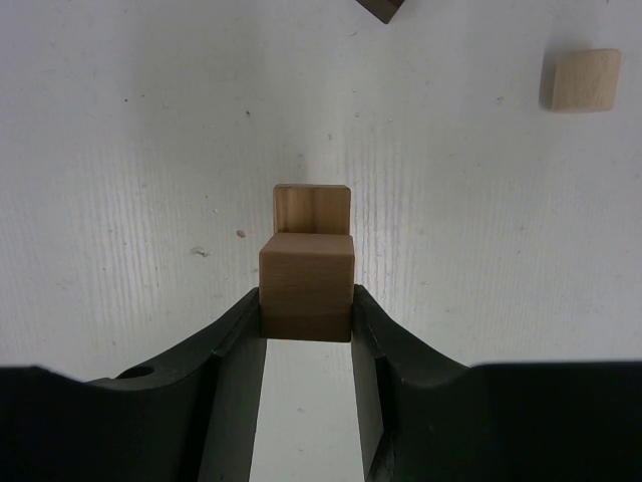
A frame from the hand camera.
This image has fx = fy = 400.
If the aim is to nudge the tan wooden cube @ [306, 285] so it ends up nearer the tan wooden block @ [587, 74], should the gripper contact the tan wooden cube @ [306, 285] on its left or right side from the camera's perspective?
a) left
b) right

a

If the picture were reflected across its vertical centre line, is the tan wooden block @ [587, 74] then to the right or left of the tan wooden cube @ [306, 285]?
a) left
b) right

a

In a top-to-bottom list of what's in the photo, would the tan wooden cube @ [306, 285] be placed after the tan wooden block @ [587, 74]?
a) no
b) yes

b

If the photo were rotated 90 degrees clockwise, which would be further right: the tan wooden block @ [587, 74] or the tan wooden cube @ [306, 285]?
a) the tan wooden cube
b) the tan wooden block

b

